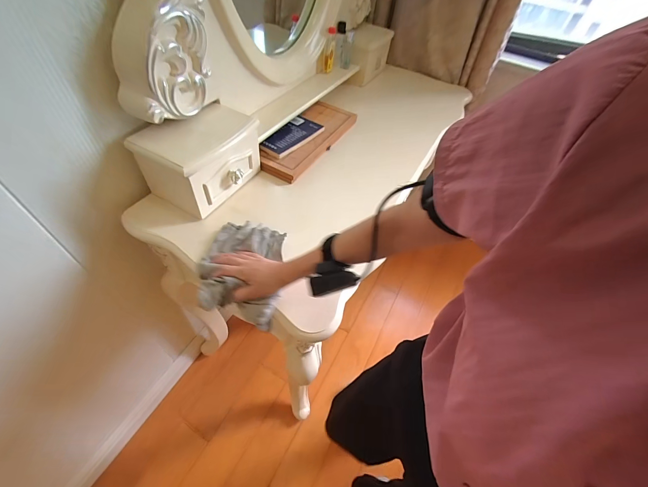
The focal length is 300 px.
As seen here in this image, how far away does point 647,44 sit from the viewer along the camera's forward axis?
0.425ft

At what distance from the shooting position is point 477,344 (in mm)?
203

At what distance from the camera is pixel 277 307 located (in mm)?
515

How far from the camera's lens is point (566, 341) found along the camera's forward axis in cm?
15.5

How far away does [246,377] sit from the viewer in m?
1.196

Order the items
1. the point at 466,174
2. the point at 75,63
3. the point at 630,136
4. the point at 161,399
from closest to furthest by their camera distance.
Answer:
1. the point at 630,136
2. the point at 466,174
3. the point at 75,63
4. the point at 161,399

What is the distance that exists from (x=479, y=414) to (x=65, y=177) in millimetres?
677

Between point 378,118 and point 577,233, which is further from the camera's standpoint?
point 378,118

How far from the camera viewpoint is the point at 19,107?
44.0cm

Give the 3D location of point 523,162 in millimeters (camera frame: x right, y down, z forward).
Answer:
(122, -49, 181)

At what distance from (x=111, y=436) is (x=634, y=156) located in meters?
1.356

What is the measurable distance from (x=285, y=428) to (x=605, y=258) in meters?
1.237

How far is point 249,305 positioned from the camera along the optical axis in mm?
503

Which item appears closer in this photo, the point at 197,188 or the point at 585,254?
the point at 585,254

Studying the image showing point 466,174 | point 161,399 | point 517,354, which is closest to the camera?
point 517,354

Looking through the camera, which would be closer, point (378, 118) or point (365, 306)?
point (378, 118)

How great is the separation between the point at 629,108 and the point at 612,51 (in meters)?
0.031

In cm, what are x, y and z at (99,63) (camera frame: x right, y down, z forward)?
(-37.5, -30.0, 49.8)

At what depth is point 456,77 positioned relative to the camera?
1.209 metres

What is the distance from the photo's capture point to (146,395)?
106.5cm

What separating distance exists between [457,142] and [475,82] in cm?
124.3

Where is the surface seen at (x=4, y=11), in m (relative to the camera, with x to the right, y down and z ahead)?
(-0.412, -0.298, 0.383)

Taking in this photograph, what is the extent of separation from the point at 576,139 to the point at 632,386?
0.111 meters
